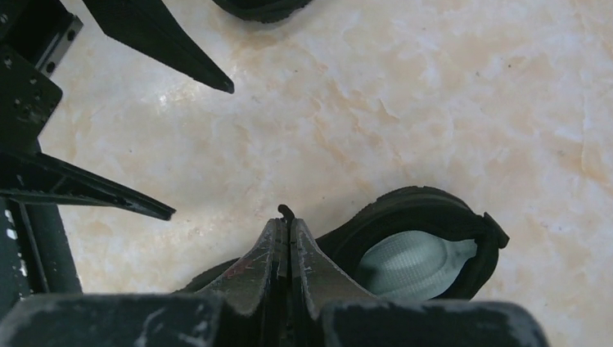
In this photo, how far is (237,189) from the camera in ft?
1.025

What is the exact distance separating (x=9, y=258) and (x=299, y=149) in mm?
274

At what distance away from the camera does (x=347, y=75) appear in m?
0.324

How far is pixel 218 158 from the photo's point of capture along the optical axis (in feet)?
1.035

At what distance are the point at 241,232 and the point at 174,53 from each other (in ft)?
0.580

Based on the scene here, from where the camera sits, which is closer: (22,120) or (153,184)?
(22,120)

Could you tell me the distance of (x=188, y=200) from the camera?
0.311 meters

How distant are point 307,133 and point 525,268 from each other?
22.2 centimetres

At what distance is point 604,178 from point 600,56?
11.1 cm

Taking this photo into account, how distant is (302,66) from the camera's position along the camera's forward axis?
1.065 ft

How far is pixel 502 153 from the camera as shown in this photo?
0.316 meters

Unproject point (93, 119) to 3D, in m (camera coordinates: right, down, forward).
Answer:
(-0.196, -0.049, 0.319)

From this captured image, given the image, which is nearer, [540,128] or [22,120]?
[22,120]

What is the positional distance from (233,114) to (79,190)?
190mm

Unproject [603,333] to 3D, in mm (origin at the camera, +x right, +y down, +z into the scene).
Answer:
(250, 135, 300)

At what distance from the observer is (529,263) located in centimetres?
30.6

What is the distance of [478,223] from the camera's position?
0.198 metres

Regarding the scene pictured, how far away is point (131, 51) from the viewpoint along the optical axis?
0.326 meters

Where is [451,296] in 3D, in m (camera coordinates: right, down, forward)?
(0.086, 0.073, 0.212)

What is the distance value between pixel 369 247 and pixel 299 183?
4.34 inches

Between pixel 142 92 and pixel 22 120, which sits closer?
pixel 22 120
